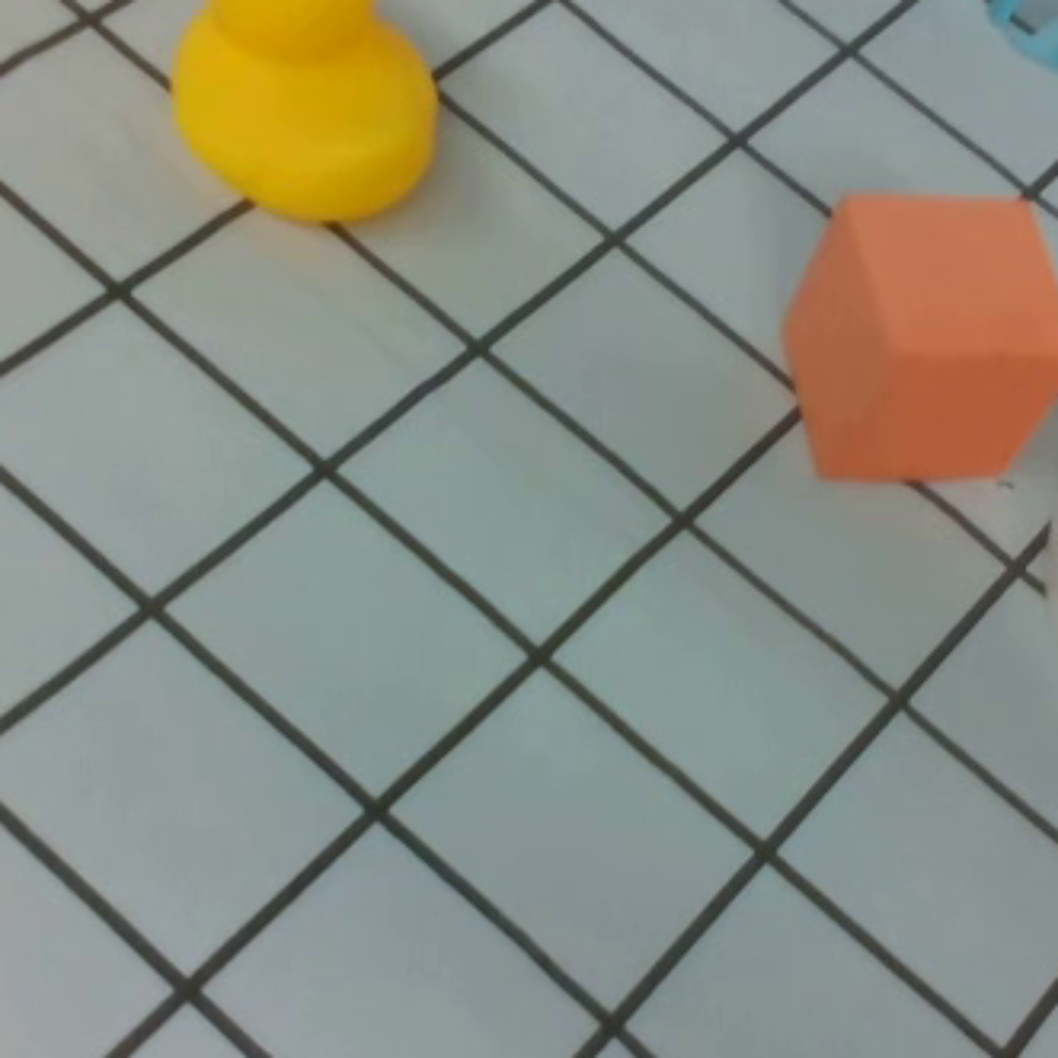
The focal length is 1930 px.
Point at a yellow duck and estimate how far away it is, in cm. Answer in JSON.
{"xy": [305, 97], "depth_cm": 33.7}
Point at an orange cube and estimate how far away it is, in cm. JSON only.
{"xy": [928, 334], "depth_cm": 32.3}
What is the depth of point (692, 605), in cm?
33.2
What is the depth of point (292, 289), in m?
0.34
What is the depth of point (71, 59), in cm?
35.8
